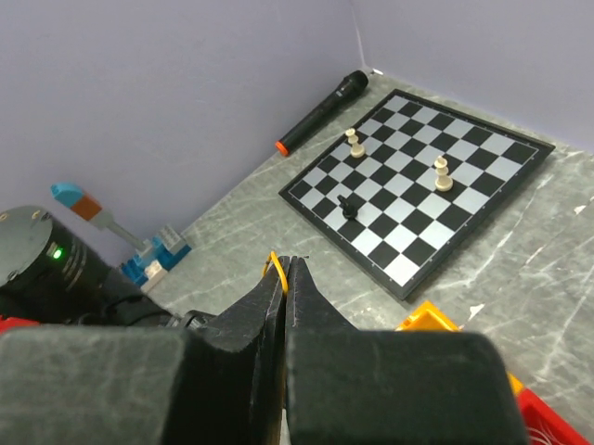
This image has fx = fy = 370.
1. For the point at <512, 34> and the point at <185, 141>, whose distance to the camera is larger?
point at <185, 141>
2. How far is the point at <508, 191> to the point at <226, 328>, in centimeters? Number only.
53.1
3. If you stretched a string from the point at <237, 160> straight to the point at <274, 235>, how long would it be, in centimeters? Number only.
22.8
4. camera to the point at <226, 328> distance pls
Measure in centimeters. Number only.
7.8
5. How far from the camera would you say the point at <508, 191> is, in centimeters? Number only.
50.9
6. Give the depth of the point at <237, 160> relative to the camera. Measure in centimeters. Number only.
79.5
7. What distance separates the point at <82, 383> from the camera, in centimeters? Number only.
3.1
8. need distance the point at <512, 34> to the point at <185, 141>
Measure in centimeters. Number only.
56.8
